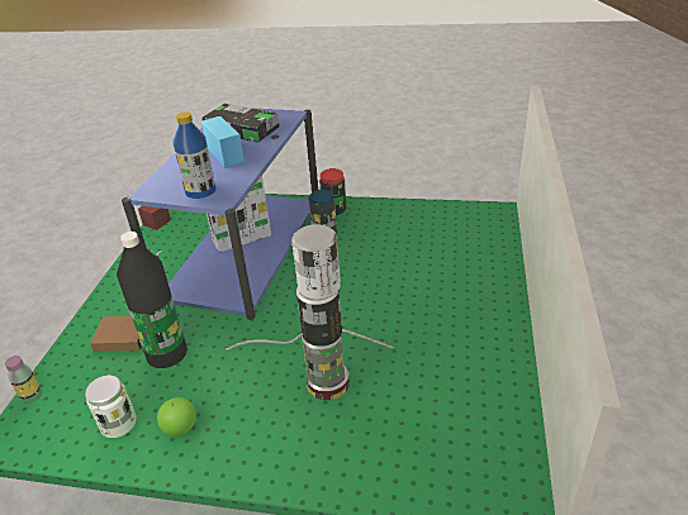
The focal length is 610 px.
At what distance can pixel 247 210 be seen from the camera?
1.54 m

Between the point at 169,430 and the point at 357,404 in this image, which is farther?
the point at 357,404

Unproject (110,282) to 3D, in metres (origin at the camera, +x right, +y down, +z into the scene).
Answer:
(-0.587, 0.064, 1.512)

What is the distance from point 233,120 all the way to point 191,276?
15.62 inches

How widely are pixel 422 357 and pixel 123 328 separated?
0.66 metres

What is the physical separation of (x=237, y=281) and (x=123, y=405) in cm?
44.4

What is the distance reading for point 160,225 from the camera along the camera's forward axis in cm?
169.6

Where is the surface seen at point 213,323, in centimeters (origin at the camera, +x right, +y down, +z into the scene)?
(-29.7, 14.9, 137.4)

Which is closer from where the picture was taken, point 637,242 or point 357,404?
point 357,404

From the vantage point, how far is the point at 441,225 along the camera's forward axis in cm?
162.9

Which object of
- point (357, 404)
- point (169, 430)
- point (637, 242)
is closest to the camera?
point (169, 430)

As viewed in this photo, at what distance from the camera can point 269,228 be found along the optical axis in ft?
5.25

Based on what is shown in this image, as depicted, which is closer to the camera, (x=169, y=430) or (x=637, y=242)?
(x=169, y=430)

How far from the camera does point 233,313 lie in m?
1.39

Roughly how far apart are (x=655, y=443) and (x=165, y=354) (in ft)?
4.97

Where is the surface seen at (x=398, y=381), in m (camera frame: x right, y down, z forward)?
(0.107, 0.246, 1.211)

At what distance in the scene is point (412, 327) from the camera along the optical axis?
1330mm

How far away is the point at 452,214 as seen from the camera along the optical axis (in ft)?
5.47

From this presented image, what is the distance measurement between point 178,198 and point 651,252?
2.16 metres

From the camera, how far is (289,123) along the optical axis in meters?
1.52

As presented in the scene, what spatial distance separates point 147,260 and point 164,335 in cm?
17.6

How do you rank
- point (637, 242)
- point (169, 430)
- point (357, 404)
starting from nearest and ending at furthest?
point (169, 430)
point (357, 404)
point (637, 242)

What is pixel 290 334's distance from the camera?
1.33 metres
